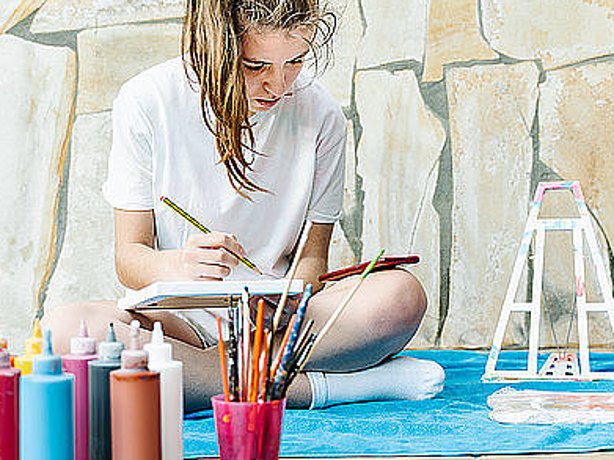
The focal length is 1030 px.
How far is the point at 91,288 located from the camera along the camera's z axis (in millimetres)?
2376

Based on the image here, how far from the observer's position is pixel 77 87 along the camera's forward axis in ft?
7.82

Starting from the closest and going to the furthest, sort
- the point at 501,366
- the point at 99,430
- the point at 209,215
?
the point at 99,430, the point at 209,215, the point at 501,366

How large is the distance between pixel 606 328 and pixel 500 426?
1073mm

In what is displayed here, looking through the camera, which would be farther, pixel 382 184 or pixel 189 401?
pixel 382 184

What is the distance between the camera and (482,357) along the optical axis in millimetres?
2157

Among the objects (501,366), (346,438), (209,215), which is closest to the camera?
(346,438)

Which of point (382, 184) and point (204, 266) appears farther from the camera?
point (382, 184)

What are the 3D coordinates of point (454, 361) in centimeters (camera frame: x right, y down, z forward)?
(30, 27, 209)

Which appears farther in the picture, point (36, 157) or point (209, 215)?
point (36, 157)

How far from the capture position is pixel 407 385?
1615mm

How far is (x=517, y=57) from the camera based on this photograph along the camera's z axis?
92.9 inches

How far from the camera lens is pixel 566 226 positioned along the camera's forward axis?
1.87m

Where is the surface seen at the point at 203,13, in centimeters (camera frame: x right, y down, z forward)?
(-15, -31, 149)

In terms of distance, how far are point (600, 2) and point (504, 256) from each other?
0.64m

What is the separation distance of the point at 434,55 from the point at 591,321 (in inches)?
28.2

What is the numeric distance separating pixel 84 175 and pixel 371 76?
70 cm

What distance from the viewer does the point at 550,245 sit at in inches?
92.6

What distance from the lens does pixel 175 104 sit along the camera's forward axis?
5.29 feet

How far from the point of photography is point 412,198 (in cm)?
236

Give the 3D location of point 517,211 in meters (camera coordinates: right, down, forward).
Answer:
(0.49, -0.04, 2.35)

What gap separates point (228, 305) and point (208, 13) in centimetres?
43

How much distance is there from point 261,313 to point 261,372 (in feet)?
0.22
